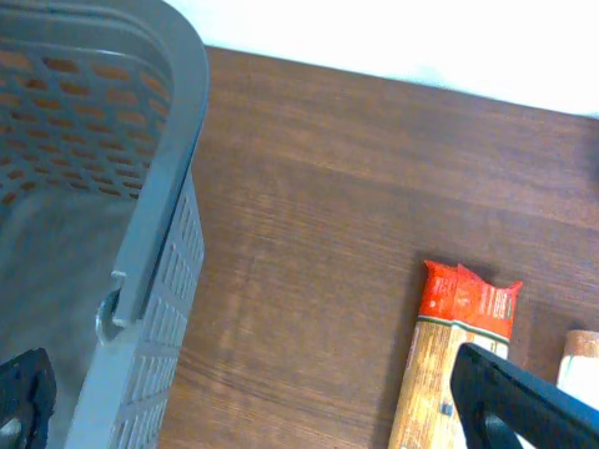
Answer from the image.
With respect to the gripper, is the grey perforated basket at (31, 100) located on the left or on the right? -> Looks like left.
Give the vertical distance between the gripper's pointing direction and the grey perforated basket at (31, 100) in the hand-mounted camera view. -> Around 0.9 in up, I think.
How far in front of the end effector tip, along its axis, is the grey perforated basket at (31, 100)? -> 9.9 in forward.
